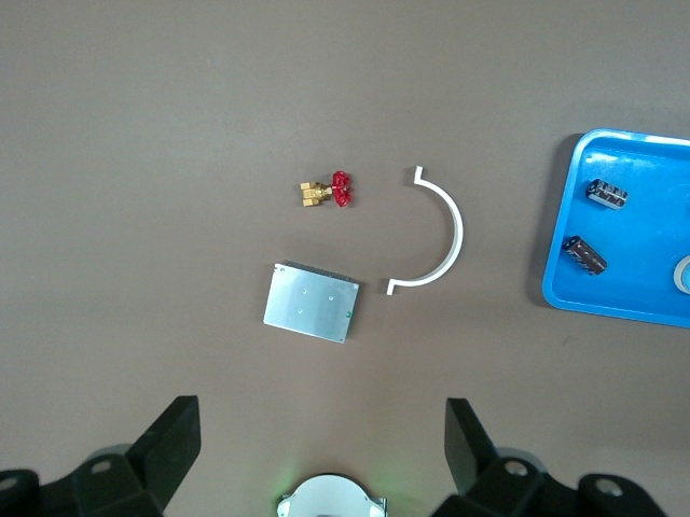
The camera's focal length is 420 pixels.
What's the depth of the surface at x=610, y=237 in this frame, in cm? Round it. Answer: about 63 cm
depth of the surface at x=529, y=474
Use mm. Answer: about 102 mm
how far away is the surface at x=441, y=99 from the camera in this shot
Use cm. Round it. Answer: about 61 cm
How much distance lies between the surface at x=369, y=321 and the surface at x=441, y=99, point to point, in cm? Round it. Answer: about 36 cm
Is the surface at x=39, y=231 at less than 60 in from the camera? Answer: yes
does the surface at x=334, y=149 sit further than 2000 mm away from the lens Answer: no
